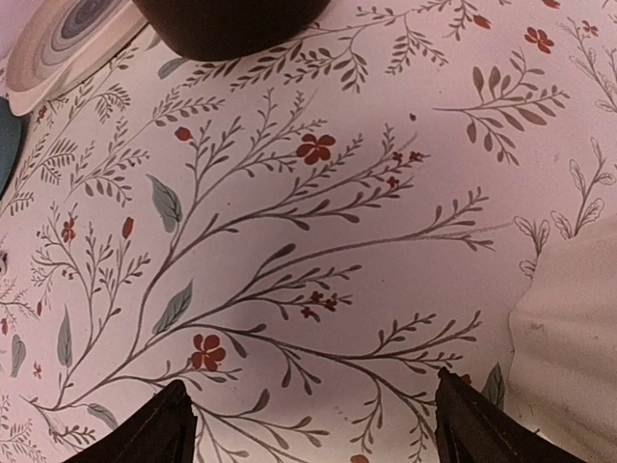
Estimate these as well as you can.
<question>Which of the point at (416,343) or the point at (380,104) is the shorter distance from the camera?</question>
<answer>Of the point at (380,104) and the point at (416,343), the one nearer the lens is the point at (416,343).</answer>
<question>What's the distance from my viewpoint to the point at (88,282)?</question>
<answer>The point at (88,282) sits 13.5 centimeters from the camera.</answer>
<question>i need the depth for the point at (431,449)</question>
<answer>From the viewpoint of this photo, the point at (431,449) is 9.4 centimeters away.</answer>
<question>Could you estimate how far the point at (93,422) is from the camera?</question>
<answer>Relative to the camera, the point at (93,422) sits at a depth of 12.0 centimeters.</answer>
